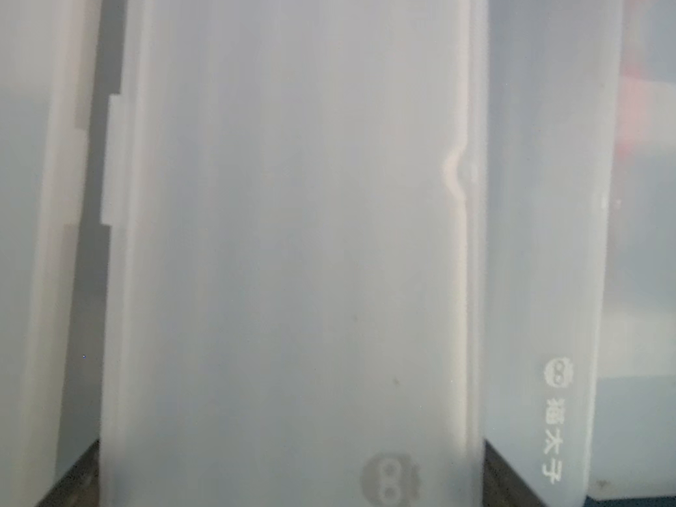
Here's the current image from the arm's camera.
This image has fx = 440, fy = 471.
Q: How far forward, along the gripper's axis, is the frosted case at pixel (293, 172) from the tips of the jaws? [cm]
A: That'd be 1.5 cm.
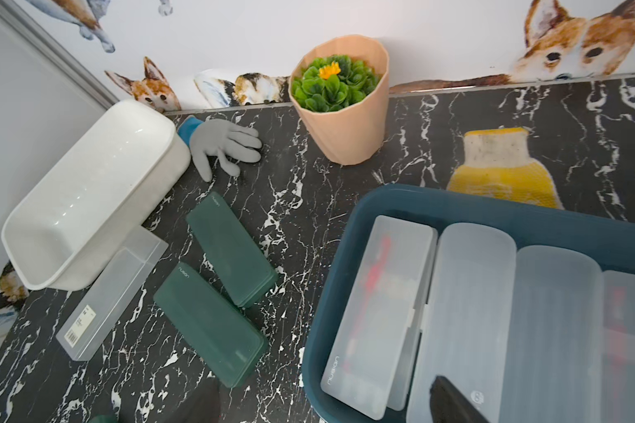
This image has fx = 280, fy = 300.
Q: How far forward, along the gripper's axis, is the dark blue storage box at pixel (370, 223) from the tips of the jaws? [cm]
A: That'd be 24.7 cm.
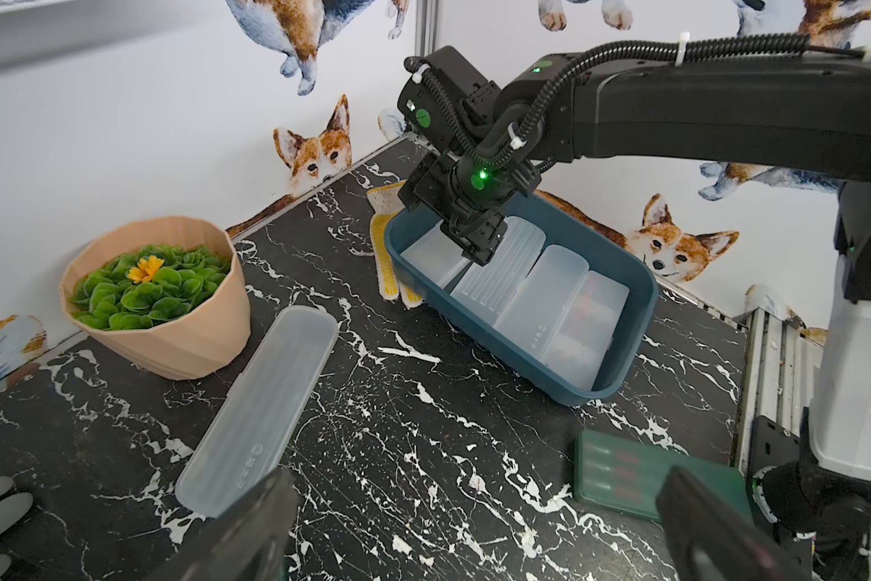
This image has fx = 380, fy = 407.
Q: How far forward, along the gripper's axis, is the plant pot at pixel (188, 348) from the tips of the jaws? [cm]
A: That'd be 23.1 cm.
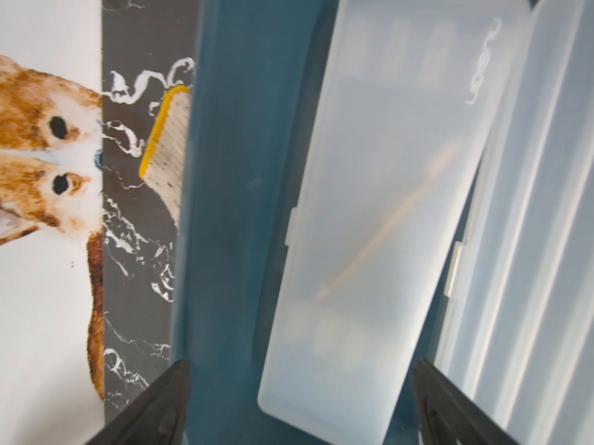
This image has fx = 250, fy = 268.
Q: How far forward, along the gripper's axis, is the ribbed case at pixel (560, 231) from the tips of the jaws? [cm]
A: That'd be 2.4 cm.
